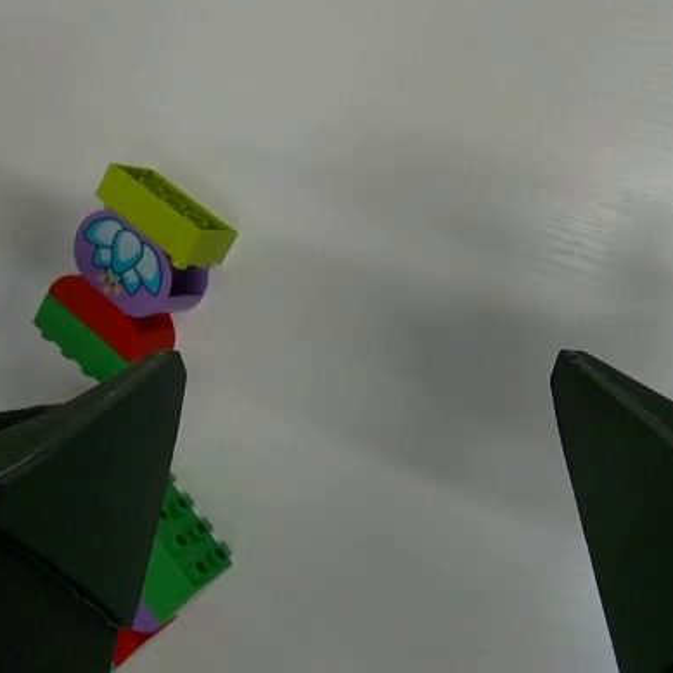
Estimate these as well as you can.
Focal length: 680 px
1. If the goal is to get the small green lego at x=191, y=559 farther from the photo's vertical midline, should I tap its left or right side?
Right
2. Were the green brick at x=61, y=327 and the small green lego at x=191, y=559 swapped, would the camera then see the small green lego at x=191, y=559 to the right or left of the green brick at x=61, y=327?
Left
